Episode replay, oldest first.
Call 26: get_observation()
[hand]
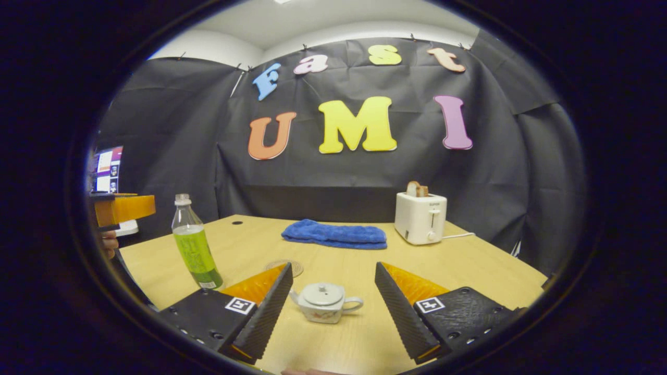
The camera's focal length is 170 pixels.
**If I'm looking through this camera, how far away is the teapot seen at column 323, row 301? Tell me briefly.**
About 0.159 meters from the camera.

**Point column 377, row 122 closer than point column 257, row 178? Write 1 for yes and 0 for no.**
1

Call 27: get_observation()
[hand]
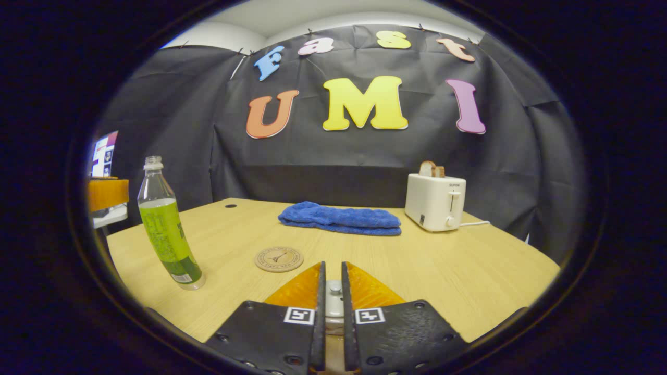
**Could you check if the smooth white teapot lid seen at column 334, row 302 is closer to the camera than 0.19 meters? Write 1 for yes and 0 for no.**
1

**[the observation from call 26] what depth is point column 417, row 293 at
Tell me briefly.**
Point column 417, row 293 sits about 0.080 meters away.

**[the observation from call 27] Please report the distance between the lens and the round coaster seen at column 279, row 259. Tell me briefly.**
Depth: 0.274 meters.

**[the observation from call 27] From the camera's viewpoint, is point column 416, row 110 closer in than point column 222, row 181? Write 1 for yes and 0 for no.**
1

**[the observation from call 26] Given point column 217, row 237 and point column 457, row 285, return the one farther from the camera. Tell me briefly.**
The more distant is point column 217, row 237.

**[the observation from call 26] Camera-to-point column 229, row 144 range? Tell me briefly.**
Around 0.856 meters.

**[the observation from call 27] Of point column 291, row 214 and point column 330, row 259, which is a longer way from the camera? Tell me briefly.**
Point column 291, row 214 is further away.

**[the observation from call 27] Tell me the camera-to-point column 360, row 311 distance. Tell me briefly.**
It's about 0.064 meters away.

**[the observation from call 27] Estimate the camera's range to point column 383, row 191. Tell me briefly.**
Point column 383, row 191 sits about 0.639 meters away.

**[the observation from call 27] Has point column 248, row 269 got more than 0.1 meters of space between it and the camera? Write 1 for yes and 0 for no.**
1

